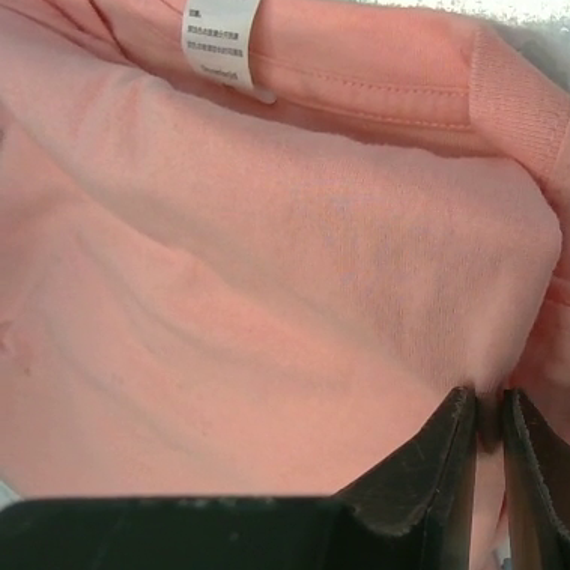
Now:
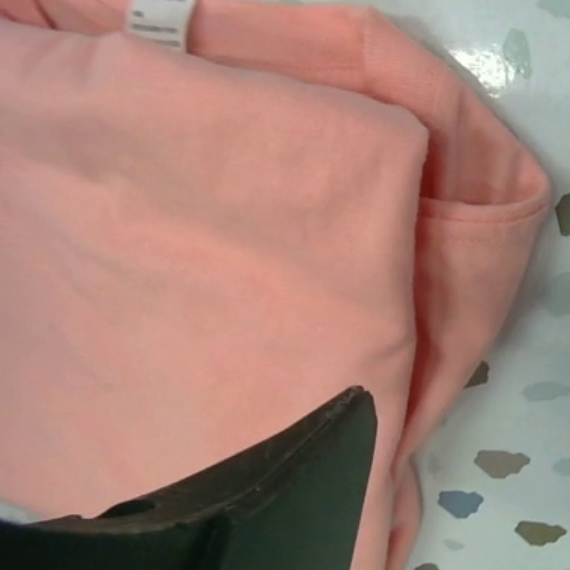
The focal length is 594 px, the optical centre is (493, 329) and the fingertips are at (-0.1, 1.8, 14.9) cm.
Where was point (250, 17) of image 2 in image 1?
[325, 20]
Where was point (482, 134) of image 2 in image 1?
out of view
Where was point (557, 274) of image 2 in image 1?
out of view
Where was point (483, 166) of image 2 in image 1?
out of view
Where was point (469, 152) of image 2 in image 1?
out of view
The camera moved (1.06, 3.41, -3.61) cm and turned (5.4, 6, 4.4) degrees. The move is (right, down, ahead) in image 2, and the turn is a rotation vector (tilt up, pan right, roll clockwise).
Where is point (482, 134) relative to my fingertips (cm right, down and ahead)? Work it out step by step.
Match in image 1: out of view, so can't triangulate
Depth by eye ≈ 17.3 cm
Right of the camera = (x - centre x) · depth / focal length = (482 - 493) · 17.3 / 594 = -0.3 cm
Down from the camera = (y - centre y) · depth / focal length = (134 - 329) · 17.3 / 594 = -5.7 cm
From the fingertips = (right, down, depth) - fingertips = (-0.3, -5.7, 17.3) - (-0.1, 1.8, 14.9) = (-0.2, -7.5, 2.4) cm
Between the fingers? no
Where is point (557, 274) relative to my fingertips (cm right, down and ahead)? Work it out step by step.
Match in image 1: out of view, so can't triangulate
Depth by eye ≈ 18.9 cm
Right of the camera = (x - centre x) · depth / focal length = (557 - 493) · 18.9 / 594 = 2.0 cm
Down from the camera = (y - centre y) · depth / focal length = (274 - 329) · 18.9 / 594 = -1.8 cm
From the fingertips = (right, down, depth) - fingertips = (2.0, -1.8, 18.9) - (-0.1, 1.8, 14.9) = (2.1, -3.6, 4.0) cm
Between the fingers? no
